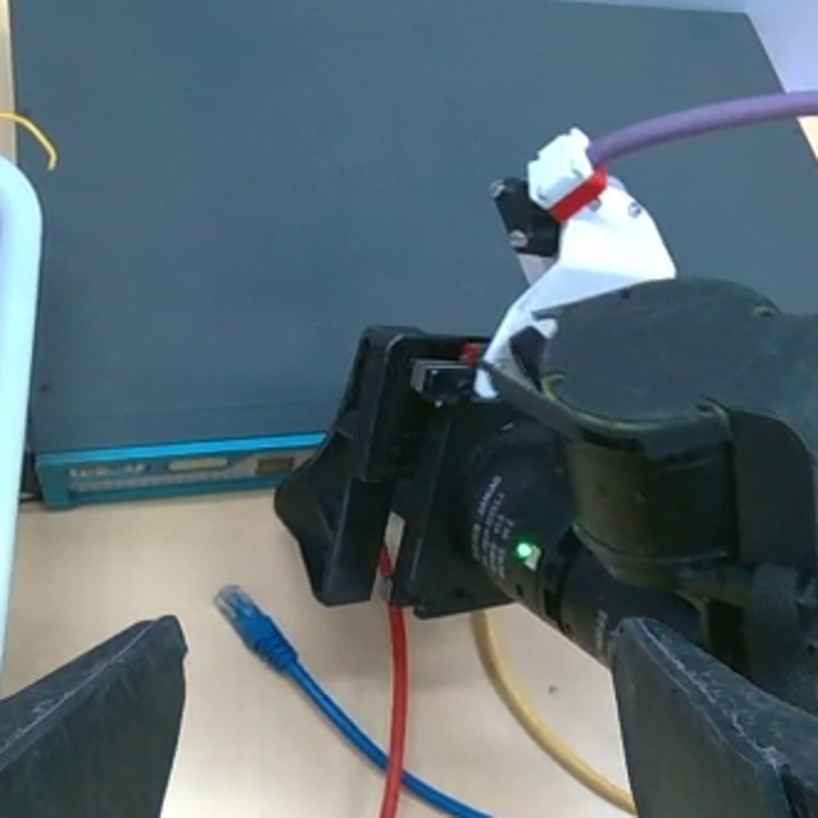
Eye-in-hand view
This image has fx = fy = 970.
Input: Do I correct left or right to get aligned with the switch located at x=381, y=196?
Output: left
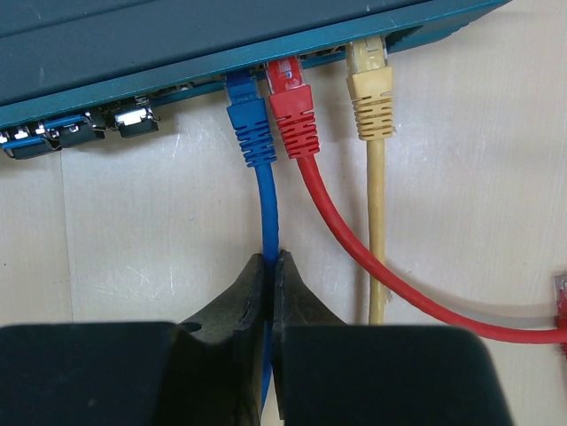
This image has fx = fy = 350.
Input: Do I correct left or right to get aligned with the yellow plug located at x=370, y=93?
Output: right
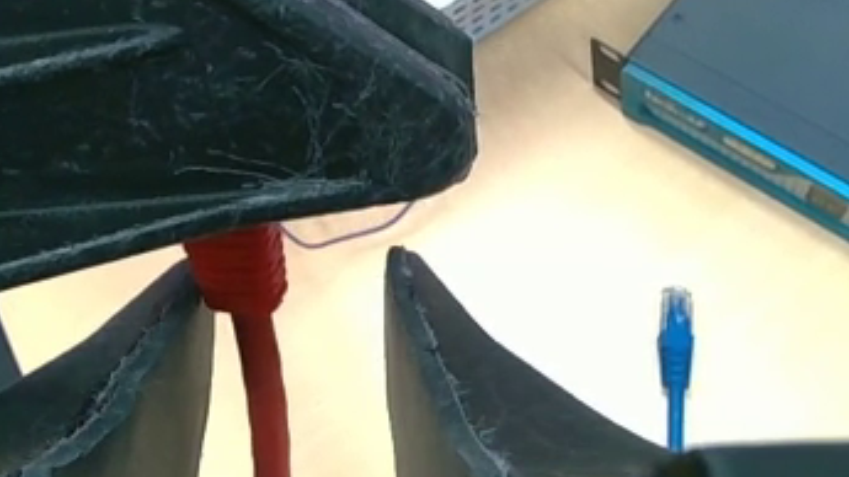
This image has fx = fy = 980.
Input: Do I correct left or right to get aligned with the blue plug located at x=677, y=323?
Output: right
